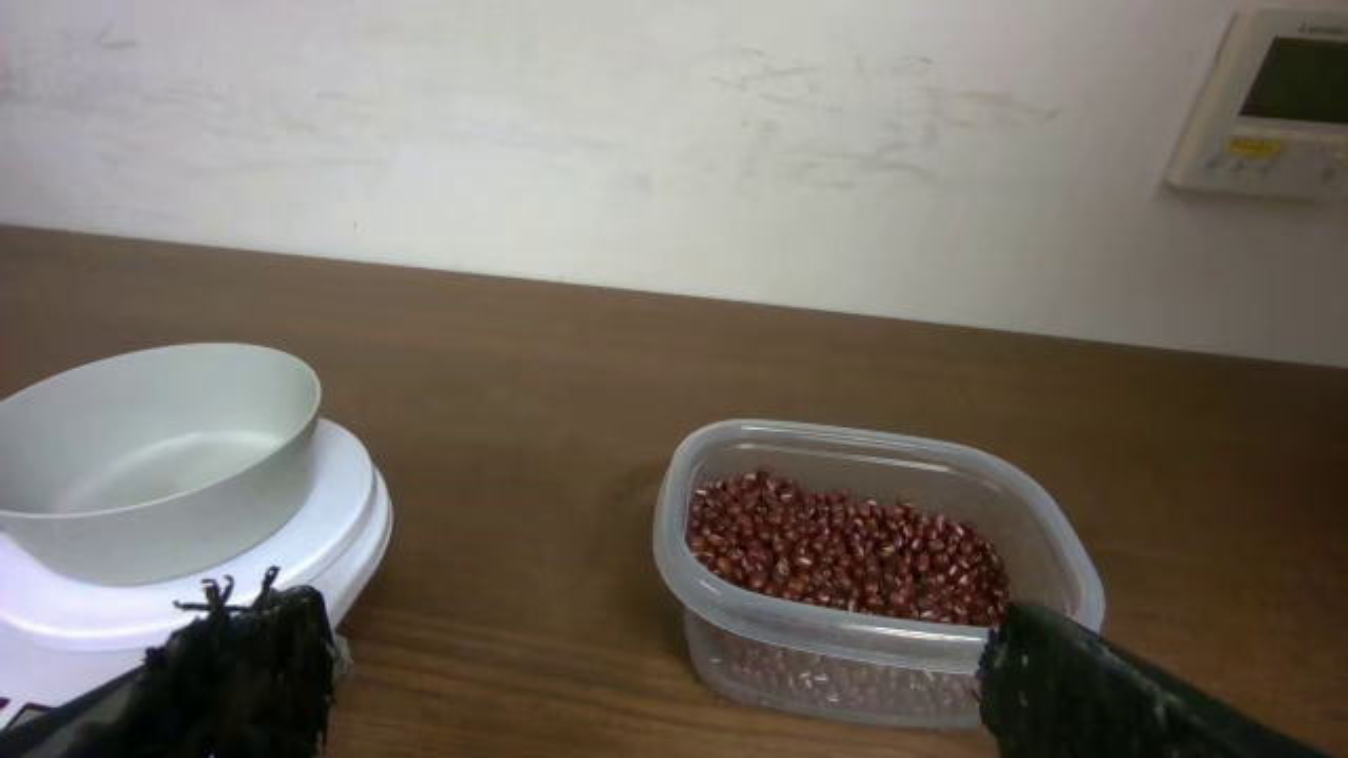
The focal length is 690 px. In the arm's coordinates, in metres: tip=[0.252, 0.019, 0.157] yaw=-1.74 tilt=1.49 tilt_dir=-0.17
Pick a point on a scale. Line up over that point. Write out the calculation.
Scale: pixel (81, 628)
Spot straight below the gripper: below the image
Gap right in the image: about -0.200 m
Gap up in the image: about 0.098 m
Image right, in the arm's axes = (cos(yaw), sin(yaw)) = (cos(-1.74), sin(-1.74)) = (-0.168, -0.986)
Image up, in the arm's axes = (-sin(yaw), cos(yaw)) = (0.986, -0.168)
Move = gap right * image right + gap up * image up = -0.200 * (-0.168, -0.986) + 0.098 * (0.986, -0.168) = (0.130, 0.181) m
Goal = tip + move = (0.252, 0.019) + (0.130, 0.181) = (0.382, 0.200) m
Distance to move = sqrt(0.130^2 + 0.181^2) = 0.223 m
Lined up before the move (within 0.02 m)? 0.223 >= 0.02, so no
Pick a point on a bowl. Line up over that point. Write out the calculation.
Bowl: pixel (156, 441)
Spot straight below the gripper: below the image
Gap right in the image: about -0.230 m
Gap up in the image: about 0.189 m
Image right, in the arm's axes = (cos(yaw), sin(yaw)) = (cos(-1.74), sin(-1.74)) = (-0.168, -0.986)
Image up, in the arm's axes = (-sin(yaw), cos(yaw)) = (0.986, -0.168)
Move = gap right * image right + gap up * image up = -0.230 * (-0.168, -0.986) + 0.189 * (0.986, -0.168) = (0.225, 0.195) m
Goal = tip + move = (0.252, 0.019) + (0.225, 0.195) = (0.477, 0.214) m
Distance to move = sqrt(0.225^2 + 0.195^2) = 0.298 m
Lined up before the move (within 0.02 m)? 0.298 >= 0.02, so no
